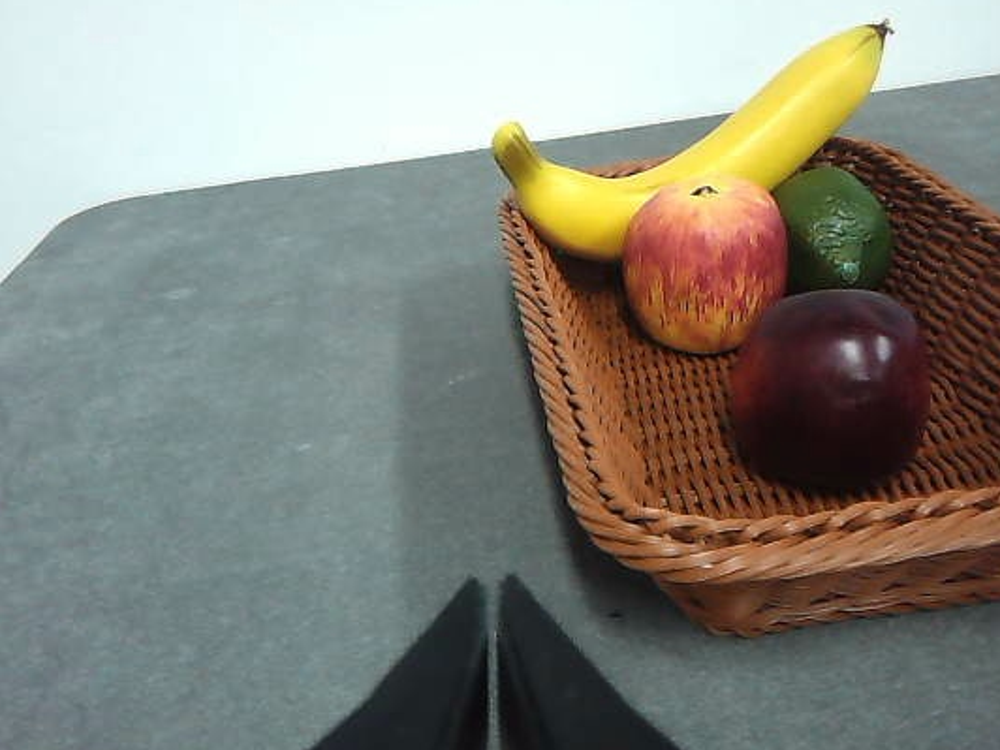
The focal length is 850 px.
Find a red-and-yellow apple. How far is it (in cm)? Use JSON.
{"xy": [707, 241], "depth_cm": 34.0}
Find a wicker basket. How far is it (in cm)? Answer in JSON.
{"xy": [974, 523], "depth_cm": 20.4}
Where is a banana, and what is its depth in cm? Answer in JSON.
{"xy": [581, 209], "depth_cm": 38.8}
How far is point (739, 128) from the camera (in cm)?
40.4
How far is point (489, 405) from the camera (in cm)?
37.9
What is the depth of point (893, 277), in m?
0.387
